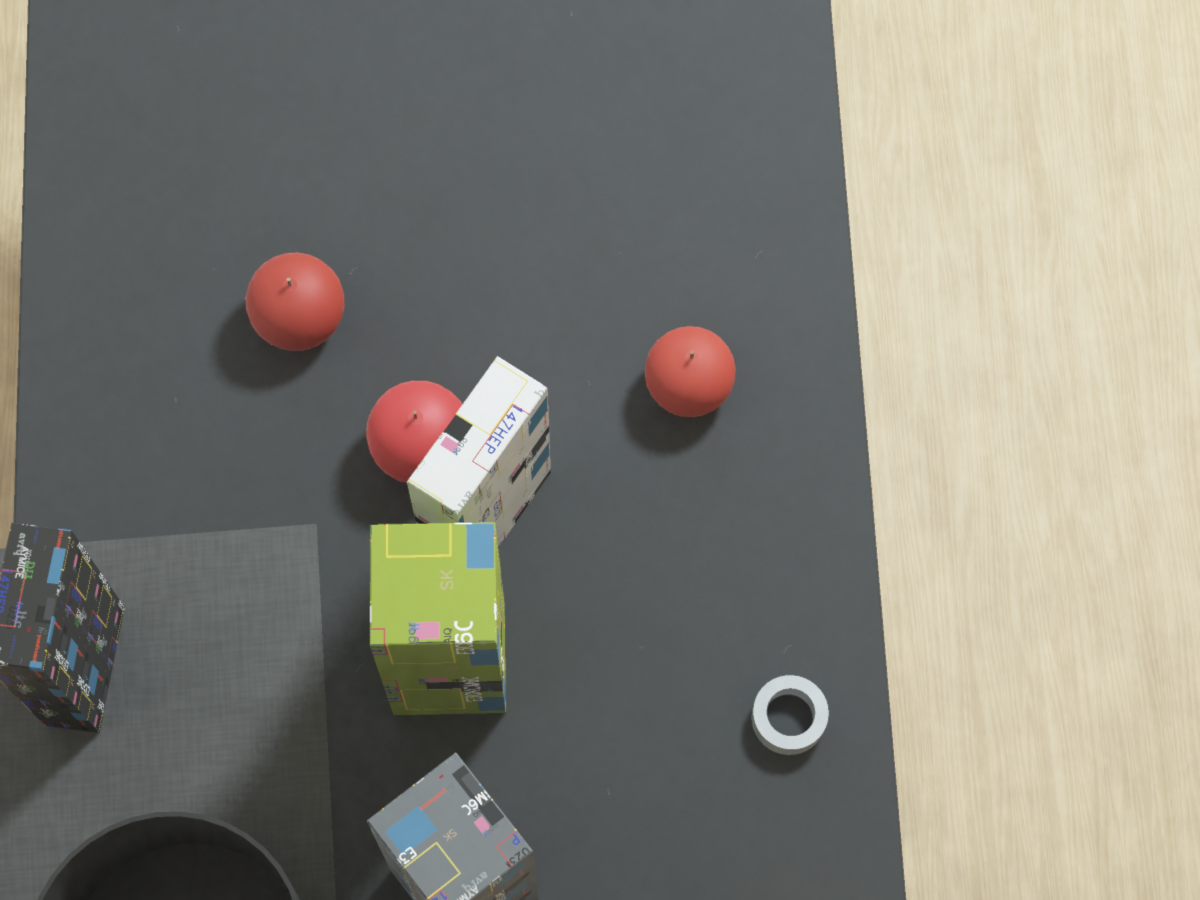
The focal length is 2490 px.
Which of the box near (487,455) and point (1078,394) is the camera farther from?
A) point (1078,394)
B) the box near (487,455)
Answer:
A)
Is distance camera to point (502,503) smaller than 3.3m?
A) No
B) Yes
Answer:
B)
Point (494,565): less than 2.4m from camera?
A) Yes
B) No
Answer:
A)
distance from camera to point (139,37)?
A) 0.9m
B) 1.8m
C) 0.5m
Answer:
B)
Is it more than 0.9m from the camera to point (373,461)?
A) No
B) Yes
Answer:
B)
What's the as-the-crow-flies distance from point (1078,394) to the box near (487,455)?
A) 1.0m
B) 2.1m
Answer:
A)
What's the depth to point (262,513)?
A) 3.2m
B) 1.7m
Answer:
B)
What's the 3D distance point (139,37) to point (373,461)?
A) 0.2m
B) 0.4m
Answer:
B)
